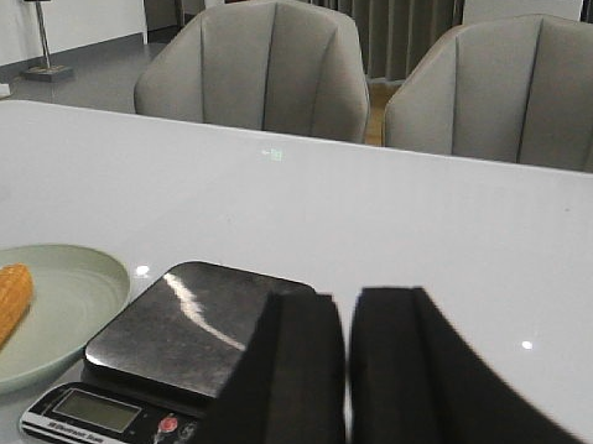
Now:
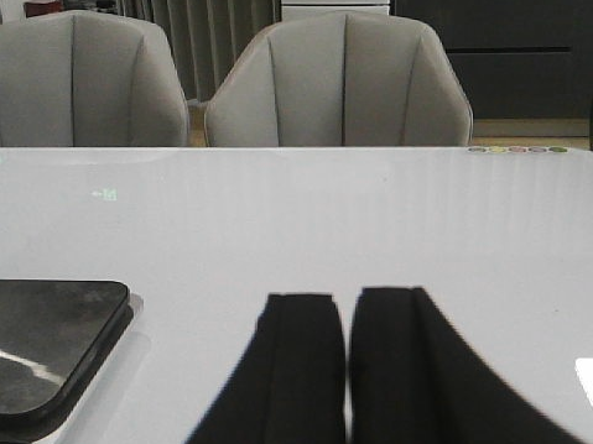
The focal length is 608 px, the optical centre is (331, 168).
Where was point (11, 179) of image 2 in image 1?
[215, 158]
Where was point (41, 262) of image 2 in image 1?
[239, 246]
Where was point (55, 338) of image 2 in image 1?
hidden
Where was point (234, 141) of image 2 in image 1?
[409, 141]
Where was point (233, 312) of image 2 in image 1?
hidden
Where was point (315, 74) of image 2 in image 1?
[499, 79]
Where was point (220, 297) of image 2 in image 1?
hidden
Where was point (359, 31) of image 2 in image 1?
[554, 39]
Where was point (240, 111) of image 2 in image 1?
[419, 110]
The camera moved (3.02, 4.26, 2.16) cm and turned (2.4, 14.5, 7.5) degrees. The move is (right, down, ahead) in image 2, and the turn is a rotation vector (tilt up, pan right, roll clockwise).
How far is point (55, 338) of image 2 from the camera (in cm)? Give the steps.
Same point in image 1: hidden, so can't triangulate
Estimated depth: about 40.0 cm
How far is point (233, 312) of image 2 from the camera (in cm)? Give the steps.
Same point in image 1: hidden, so can't triangulate
Estimated depth: about 49.1 cm
